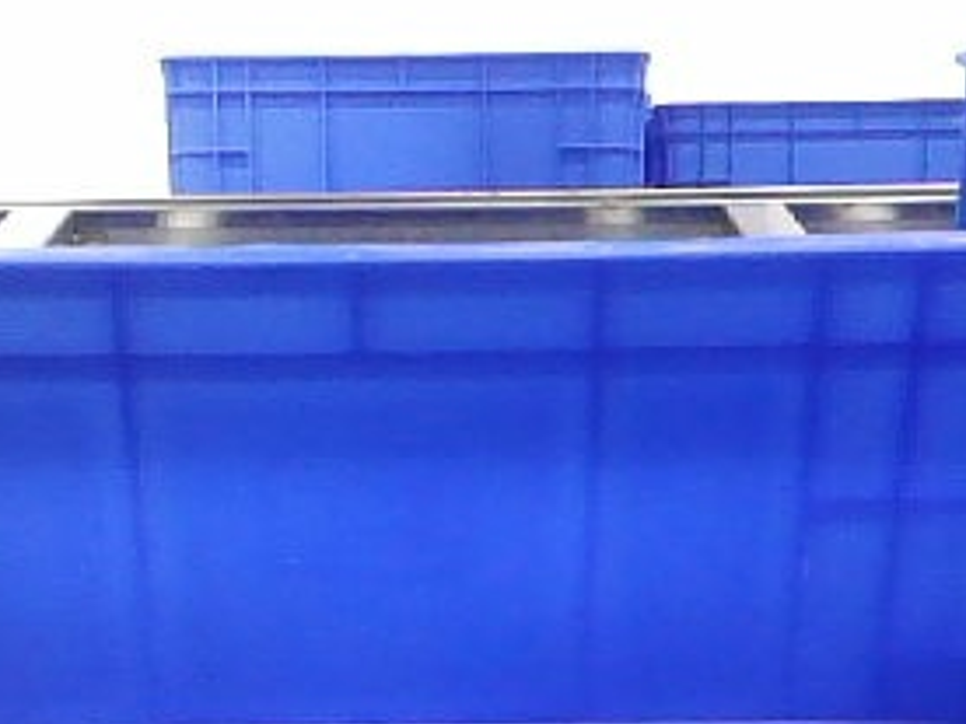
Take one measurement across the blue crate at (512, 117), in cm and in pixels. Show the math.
Real size ≈ 40.1 cm
Opposite edges: (170, 126), (642, 120)
Size in pixels = √((642 − 170)² + (126 − 120)²) = 472 px
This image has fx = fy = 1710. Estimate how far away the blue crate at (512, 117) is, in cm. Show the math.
Distance = focal length × real size / size in pixels = 1710 × 40.1 / 472 = 145.3 cm
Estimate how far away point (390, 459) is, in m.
0.508
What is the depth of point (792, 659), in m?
0.534
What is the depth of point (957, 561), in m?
0.520
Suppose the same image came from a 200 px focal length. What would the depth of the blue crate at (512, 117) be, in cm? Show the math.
Distance = focal length × real size / size in pixels = 200 × 40.1 / 472 = 17.0 cm
